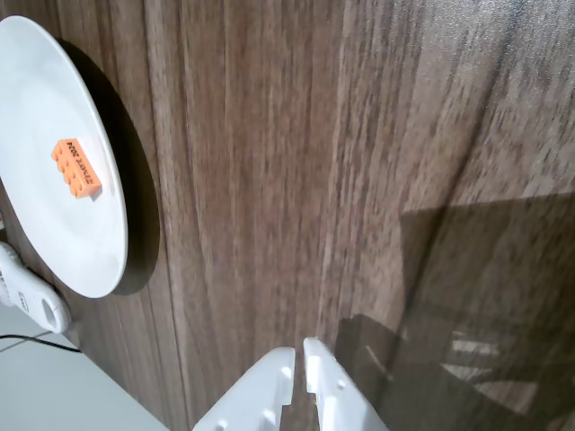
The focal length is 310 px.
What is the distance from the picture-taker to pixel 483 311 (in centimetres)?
10.2

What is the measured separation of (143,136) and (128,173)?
33 mm

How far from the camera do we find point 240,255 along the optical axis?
6.42 inches

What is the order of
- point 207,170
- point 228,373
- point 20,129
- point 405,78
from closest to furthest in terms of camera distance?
point 405,78 < point 207,170 < point 228,373 < point 20,129

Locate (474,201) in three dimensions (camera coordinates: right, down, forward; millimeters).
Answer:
(64, -10, 95)

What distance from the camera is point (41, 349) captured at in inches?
15.15

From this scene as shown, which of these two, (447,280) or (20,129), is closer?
(447,280)

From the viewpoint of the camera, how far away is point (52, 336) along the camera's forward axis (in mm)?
399

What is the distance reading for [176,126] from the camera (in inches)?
6.38

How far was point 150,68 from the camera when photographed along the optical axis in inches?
6.33

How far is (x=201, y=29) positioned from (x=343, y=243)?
11.0 cm

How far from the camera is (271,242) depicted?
0.483 ft

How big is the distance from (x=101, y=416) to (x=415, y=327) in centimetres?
34.0

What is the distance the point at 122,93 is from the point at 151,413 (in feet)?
0.951

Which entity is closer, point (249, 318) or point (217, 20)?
point (217, 20)

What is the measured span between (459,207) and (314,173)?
0.167 feet

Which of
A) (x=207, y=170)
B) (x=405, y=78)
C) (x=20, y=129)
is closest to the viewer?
(x=405, y=78)

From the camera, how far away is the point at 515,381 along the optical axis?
102 millimetres

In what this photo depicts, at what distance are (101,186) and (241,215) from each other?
11.2 centimetres

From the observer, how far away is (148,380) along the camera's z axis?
0.935 ft

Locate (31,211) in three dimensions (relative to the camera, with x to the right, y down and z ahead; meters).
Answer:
(-0.205, -0.021, 0.278)

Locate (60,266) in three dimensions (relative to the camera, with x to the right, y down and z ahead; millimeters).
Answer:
(-173, 27, 269)

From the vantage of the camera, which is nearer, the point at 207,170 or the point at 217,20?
the point at 217,20
